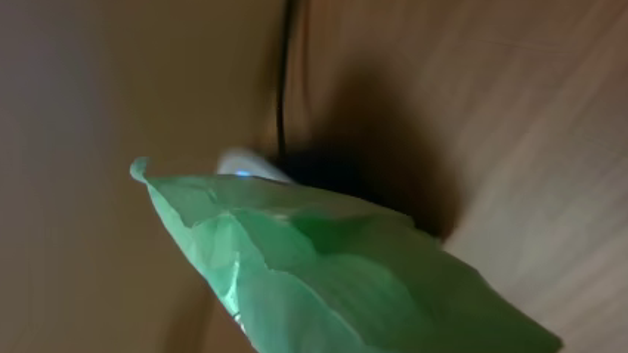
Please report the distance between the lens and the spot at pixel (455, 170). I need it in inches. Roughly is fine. It's roughly 11 inches from the lens.
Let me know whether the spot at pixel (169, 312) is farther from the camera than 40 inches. No
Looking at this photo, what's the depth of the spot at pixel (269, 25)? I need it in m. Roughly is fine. I'd say 0.34 meters.
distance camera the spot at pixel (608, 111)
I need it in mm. The camera is 205 millimeters from the spot at pixel (608, 111).
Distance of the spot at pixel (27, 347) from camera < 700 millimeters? Yes
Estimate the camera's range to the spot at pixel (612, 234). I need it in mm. About 217 millimeters from the camera.
